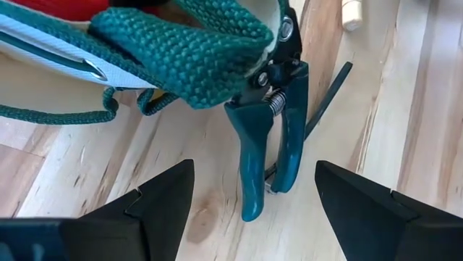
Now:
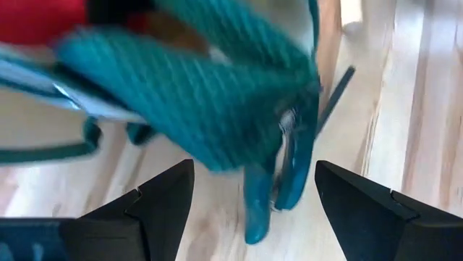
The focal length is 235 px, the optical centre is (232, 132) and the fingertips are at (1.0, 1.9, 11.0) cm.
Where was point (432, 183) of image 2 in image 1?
[430, 180]
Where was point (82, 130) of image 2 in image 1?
[101, 100]
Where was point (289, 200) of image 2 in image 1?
[285, 184]
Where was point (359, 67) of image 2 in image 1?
[358, 62]
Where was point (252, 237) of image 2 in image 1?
[248, 214]
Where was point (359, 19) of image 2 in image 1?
[358, 19]
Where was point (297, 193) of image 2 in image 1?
[292, 176]
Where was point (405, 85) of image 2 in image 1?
[405, 82]
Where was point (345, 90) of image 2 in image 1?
[343, 85]
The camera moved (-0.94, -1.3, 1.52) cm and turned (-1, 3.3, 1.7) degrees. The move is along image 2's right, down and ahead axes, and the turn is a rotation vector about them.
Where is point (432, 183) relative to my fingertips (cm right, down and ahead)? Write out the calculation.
In image 1: (430, 180)
Lens distortion: small
Without the rotation = (430, 180) rotated by (1, -3.3, -1.7) degrees = (409, 168)
Disparity in x = 409 − 432 = -23 px
Pixels from centre = 409 − 232 = 177 px
Depth = (focal length × move right − pixels from centre × move ahead) / disparity = (235 × (-0.94) − 177 × 1.52) / (-23) = (-220.9 − 269.04) / (-23) = -489.94 / (-23) = 21.3 cm
Right of the camera ≈ 18.3 cm
Down from the camera ≈ 4.6 cm
Offset = (right, down, depth) − fingertips = (18.3, 4.6, 21.3) − (1.0, 1.9, 11.0) = (17.3, 2.7, 10.3) cm
Is that point where the fingertips would close? no
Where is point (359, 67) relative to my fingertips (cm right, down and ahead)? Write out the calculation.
In image 1: (358, 62)
Lens distortion: small
Without the rotation = (358, 62) rotated by (1, -3.3, -1.7) degrees = (340, 56)
Disparity in x = 340 − 359 = -19 px
Pixels from centre = 340 − 232 = 108 px
Depth = (focal length × move right − pixels from centre × move ahead) / disparity = (235 × (-0.94) − 108 × 1.52) / (-19) = (-220.9 − 164.16) / (-19) = -385.06 / (-19) = 20.3 cm
Right of the camera ≈ 11.1 cm
Down from the camera ≈ -5.7 cm
Offset = (right, down, depth) − fingertips = (11.1, -5.7, 20.3) − (1.0, 1.9, 11.0) = (10.1, -7.6, 9.3) cm
Is that point where the fingertips would close? no
